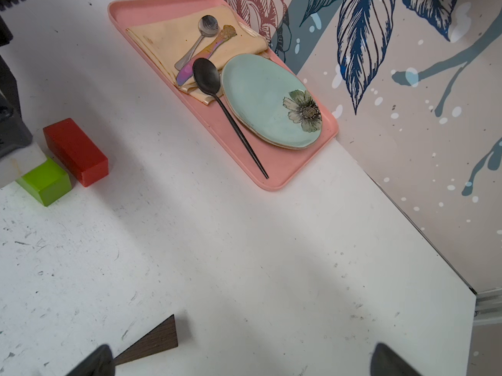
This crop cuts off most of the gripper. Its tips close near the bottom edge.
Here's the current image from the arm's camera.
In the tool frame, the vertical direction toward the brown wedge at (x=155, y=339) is down.
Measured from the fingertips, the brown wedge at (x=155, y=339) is 6.1 inches away.
